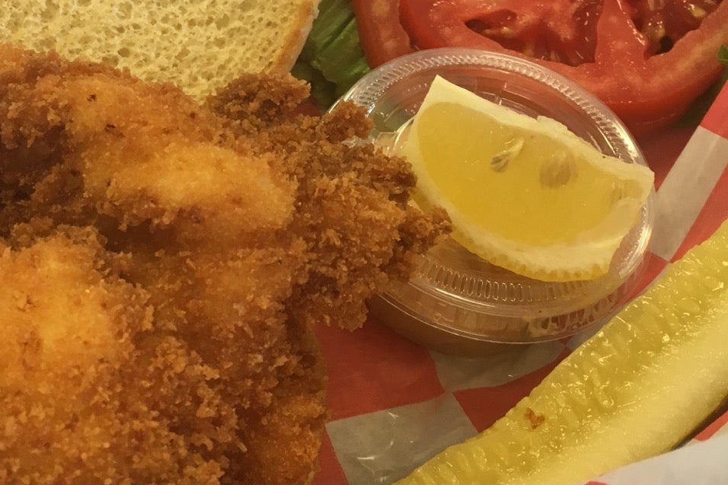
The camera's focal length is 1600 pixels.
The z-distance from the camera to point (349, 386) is 33.2 centimetres.
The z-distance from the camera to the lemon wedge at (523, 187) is 31.3 centimetres.
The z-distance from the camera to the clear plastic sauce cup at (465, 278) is 32.4 centimetres.
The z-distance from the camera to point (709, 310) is 29.8 centimetres.
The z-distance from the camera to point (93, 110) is 27.9 centimetres.
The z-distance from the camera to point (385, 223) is 27.4 centimetres.
